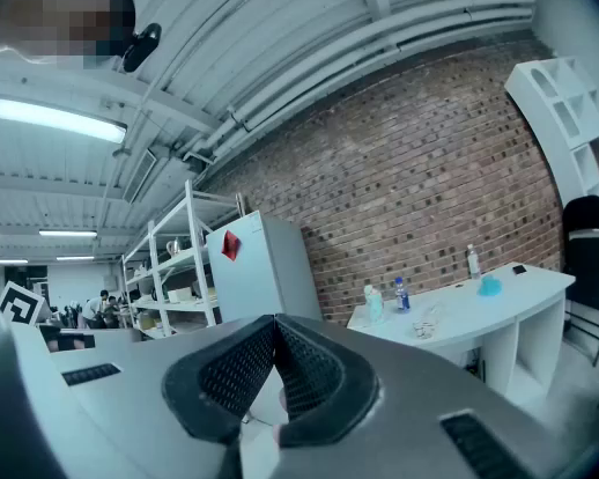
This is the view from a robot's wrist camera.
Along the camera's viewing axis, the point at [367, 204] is 125 centimeters out.
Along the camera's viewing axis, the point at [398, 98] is 108 centimeters out.
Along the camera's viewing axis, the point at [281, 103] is 126 centimeters out.
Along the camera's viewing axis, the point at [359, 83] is 120 centimeters out.
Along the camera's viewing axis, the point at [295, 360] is 9 centimeters out.
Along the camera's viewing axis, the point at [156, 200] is 214 centimeters out.
